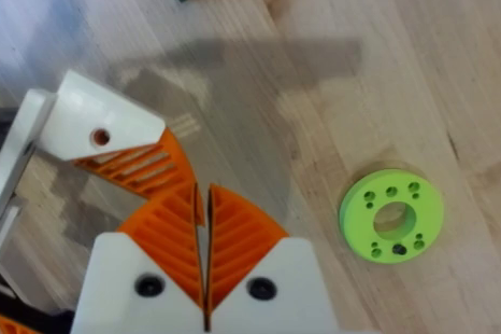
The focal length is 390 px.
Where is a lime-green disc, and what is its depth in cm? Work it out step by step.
Location: (389, 241)
Opposite edges: (339, 216), (442, 216)
Apparent size = 442 − 339 = 103 px
Physical size ≈ 9.0 cm
Distance = focal length × physical size / apparent size = 390 × 9.0 / 103 = 34.1 cm
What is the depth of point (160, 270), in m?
0.123
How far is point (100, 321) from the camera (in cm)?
10.7
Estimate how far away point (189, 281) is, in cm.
12.3
